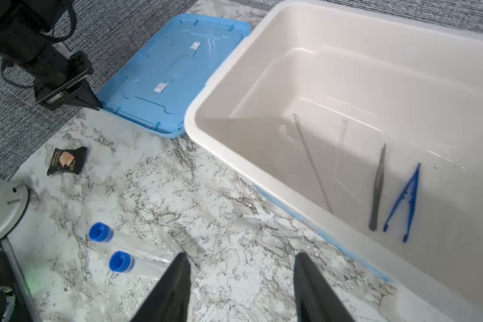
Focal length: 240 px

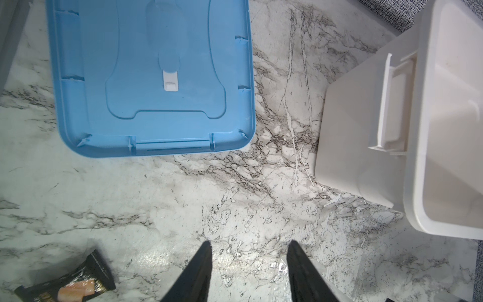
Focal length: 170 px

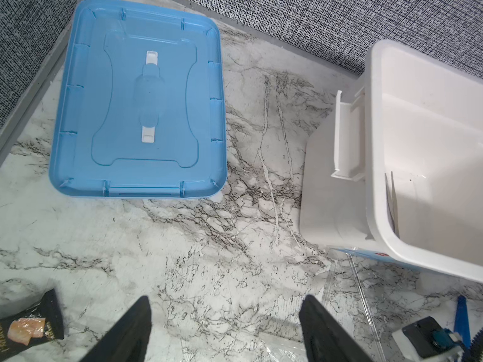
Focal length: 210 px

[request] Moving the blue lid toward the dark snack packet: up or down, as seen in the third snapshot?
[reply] Down
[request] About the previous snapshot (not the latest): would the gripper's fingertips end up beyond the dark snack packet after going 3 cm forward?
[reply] No
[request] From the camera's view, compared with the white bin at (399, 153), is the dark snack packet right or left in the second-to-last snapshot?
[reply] Left
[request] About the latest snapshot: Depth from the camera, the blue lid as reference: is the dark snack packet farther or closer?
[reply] Closer
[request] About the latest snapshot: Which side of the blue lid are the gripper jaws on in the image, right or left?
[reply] Right
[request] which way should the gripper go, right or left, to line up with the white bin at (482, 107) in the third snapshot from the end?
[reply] Right
